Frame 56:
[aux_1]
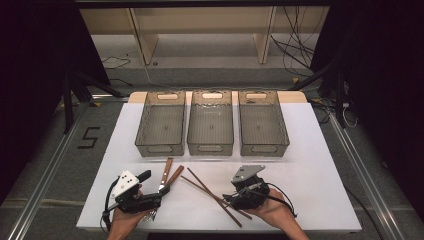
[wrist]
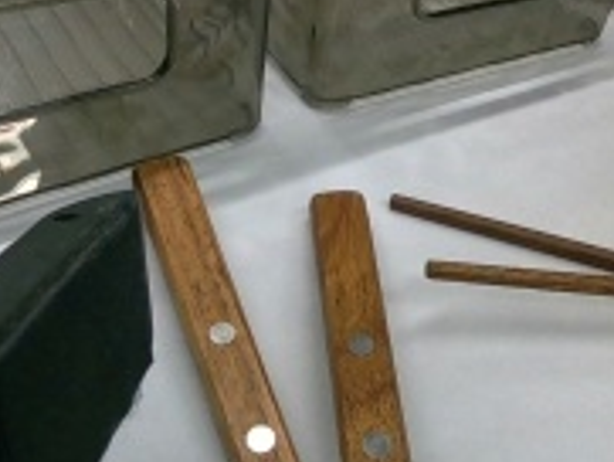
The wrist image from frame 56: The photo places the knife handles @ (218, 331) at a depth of 175 mm.
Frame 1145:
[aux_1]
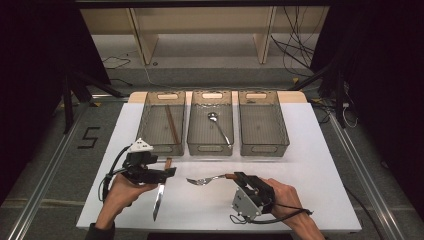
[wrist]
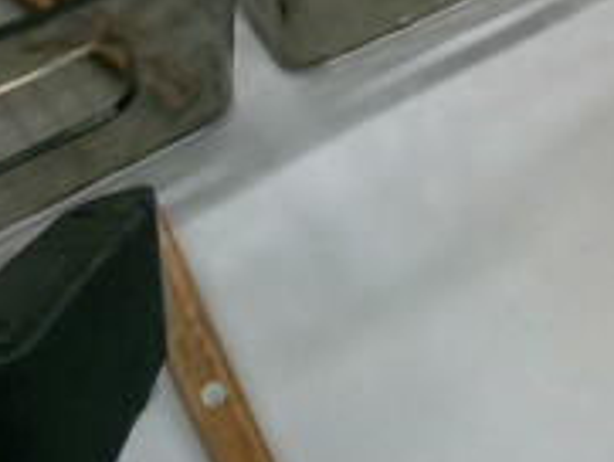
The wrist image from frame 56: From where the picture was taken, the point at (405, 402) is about 179 mm away.
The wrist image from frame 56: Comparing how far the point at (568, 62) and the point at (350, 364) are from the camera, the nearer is the point at (350, 364).
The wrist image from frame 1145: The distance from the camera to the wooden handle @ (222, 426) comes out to 187 mm.
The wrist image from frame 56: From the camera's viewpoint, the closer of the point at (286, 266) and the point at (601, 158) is the point at (286, 266).
